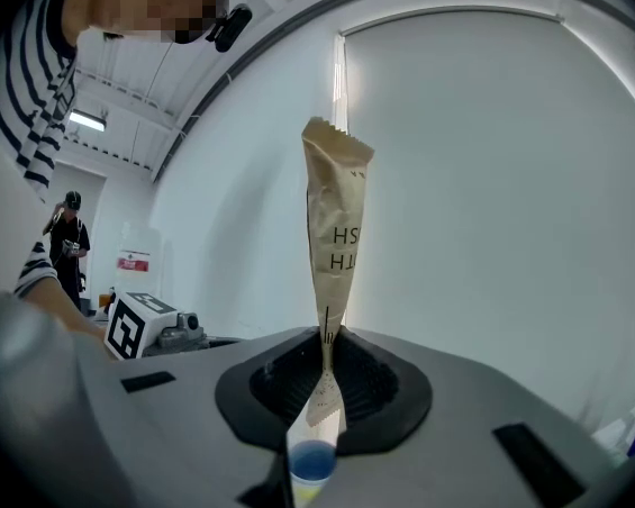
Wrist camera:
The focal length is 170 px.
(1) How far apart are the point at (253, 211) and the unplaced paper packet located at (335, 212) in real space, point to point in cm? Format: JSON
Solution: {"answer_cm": 33}
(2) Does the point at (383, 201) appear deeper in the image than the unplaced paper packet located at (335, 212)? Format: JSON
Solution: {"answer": true}
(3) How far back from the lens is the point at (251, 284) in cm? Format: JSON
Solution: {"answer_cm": 34}
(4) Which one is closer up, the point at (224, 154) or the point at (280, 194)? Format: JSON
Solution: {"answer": "point at (280, 194)"}
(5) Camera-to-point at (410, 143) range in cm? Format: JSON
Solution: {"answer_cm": 34}
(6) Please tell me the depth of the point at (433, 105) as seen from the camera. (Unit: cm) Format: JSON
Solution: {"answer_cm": 31}
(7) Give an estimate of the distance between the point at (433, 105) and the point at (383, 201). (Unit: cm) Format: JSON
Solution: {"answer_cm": 34}
